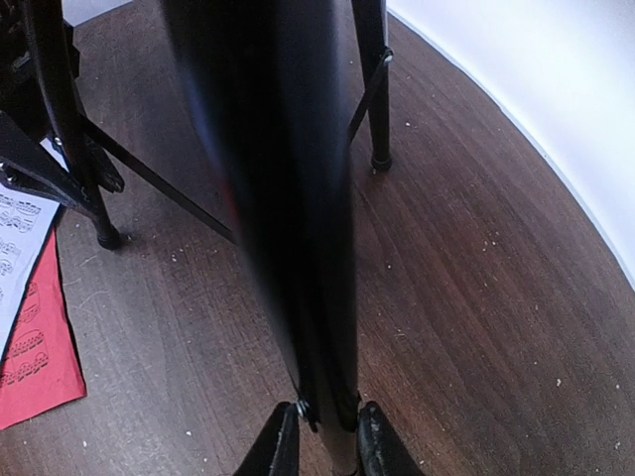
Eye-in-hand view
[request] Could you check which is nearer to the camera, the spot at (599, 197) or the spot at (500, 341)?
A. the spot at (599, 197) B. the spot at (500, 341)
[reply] B. the spot at (500, 341)
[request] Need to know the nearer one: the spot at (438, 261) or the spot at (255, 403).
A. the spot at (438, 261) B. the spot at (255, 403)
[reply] B. the spot at (255, 403)
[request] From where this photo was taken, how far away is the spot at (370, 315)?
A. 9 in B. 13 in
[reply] A. 9 in
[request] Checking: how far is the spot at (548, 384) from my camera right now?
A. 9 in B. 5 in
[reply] A. 9 in
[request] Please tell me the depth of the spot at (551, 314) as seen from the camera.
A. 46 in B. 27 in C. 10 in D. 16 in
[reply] C. 10 in
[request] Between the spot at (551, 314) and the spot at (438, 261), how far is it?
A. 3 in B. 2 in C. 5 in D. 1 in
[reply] C. 5 in
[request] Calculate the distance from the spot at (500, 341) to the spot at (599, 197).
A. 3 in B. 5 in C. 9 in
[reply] C. 9 in
